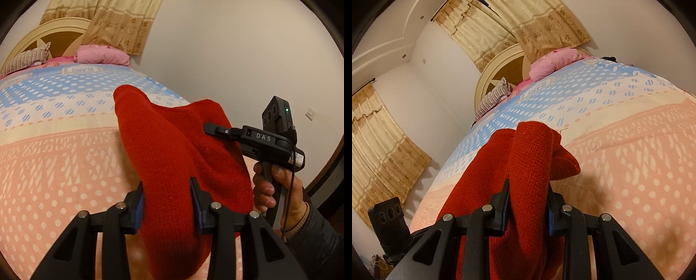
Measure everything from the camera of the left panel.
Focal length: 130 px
How far is it from the red knit garment located at [172, 151] over to the spot at pixel [265, 142]? Reply in plain English.
Answer: Just about 10.3 cm.
how about the spot at pixel [84, 167], is it farther than 33 cm from the camera
Answer: No
Can you tell me which is farther away, the spot at pixel [86, 111] or the spot at pixel [265, 142]? Reply in plain English.
Answer: The spot at pixel [86, 111] is the more distant one.
